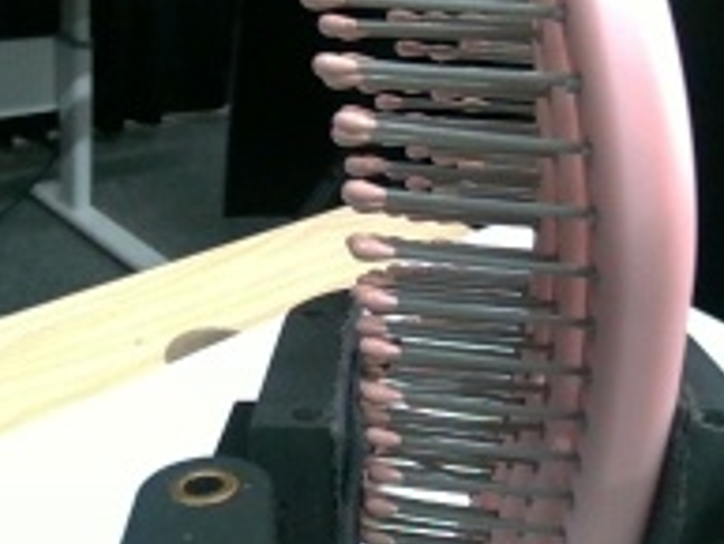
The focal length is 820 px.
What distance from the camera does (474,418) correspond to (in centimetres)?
8.7

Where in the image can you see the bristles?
(463, 204)

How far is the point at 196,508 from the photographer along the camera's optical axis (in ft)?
0.219

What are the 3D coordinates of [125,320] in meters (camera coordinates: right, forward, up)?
(-0.117, 0.410, -0.025)

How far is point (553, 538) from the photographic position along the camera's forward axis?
0.271 feet

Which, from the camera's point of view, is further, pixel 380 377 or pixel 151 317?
pixel 151 317

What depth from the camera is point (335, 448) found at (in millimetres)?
76

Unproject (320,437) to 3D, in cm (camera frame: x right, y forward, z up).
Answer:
(-0.4, 7.6, -1.6)

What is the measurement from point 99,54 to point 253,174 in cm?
66.7

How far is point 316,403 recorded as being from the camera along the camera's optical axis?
0.262ft

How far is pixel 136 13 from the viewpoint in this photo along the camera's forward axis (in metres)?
2.133

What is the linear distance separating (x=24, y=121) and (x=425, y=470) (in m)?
2.122

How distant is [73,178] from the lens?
5.634 feet

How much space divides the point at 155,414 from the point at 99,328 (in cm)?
8.8

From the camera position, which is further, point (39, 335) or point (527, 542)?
point (39, 335)

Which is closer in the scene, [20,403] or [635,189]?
[635,189]

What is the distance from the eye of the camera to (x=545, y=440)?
8.1cm

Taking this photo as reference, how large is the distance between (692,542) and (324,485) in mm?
36
